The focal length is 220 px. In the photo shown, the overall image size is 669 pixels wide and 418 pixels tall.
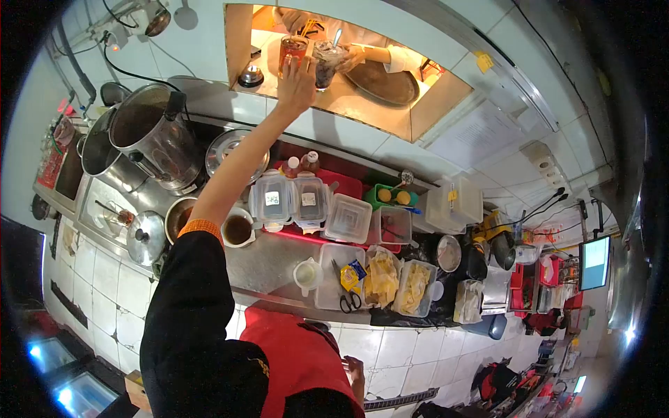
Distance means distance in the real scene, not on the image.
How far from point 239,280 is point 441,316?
0.93m

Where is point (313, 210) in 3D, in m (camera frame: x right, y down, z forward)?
(-0.050, 0.001, 0.642)

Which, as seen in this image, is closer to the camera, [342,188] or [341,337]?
[342,188]

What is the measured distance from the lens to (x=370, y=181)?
827 mm

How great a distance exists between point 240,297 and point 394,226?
651 mm

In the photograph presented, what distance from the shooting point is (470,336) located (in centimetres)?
191.5

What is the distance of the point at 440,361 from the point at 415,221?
2.05 m

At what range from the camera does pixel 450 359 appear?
175.7 centimetres

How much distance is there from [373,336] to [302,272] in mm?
1297

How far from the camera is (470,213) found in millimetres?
622

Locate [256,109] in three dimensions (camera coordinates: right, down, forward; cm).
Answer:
(-24.6, -33.3, 62.8)

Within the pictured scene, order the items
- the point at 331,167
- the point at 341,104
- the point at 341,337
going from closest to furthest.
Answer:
the point at 341,104 → the point at 331,167 → the point at 341,337

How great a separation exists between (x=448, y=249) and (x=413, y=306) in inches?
13.38

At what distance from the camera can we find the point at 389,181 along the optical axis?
0.81 meters

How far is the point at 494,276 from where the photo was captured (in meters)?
1.03

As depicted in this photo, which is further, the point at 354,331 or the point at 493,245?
the point at 354,331

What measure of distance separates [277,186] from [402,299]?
0.65m

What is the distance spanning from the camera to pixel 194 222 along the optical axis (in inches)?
11.09

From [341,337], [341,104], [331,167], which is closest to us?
[341,104]

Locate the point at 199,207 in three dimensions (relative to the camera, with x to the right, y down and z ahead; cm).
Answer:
(-22.0, -0.4, 31.5)

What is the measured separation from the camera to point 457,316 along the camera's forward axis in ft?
2.76

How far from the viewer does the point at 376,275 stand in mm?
795
